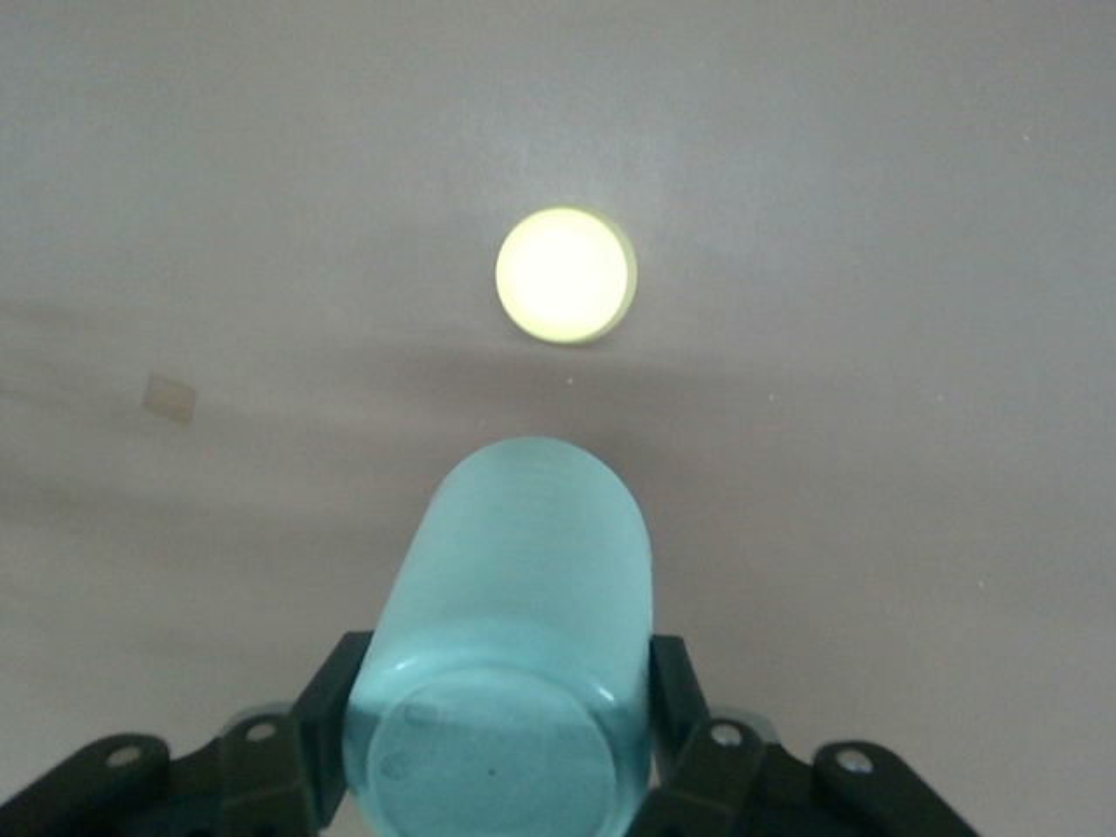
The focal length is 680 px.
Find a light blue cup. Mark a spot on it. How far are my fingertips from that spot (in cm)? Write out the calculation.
Where the fingertips would meet: at (518, 666), depth ≈ 16.4 cm
Light blue cup: at (497, 715), depth ≈ 11.4 cm
Forward = object depth - fingertip depth = 11.4 - 16.4 = -5.0 cm
Right of the fingertips ≈ 0.0 cm
Down from the fingertips ≈ -1.0 cm
Distance = √(forward² + right² + down²) = √((-5.0)² + 0.0² + (-1.0)²) = 5.1 cm
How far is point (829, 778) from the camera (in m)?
0.101
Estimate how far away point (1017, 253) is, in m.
0.355
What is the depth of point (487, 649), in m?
0.115
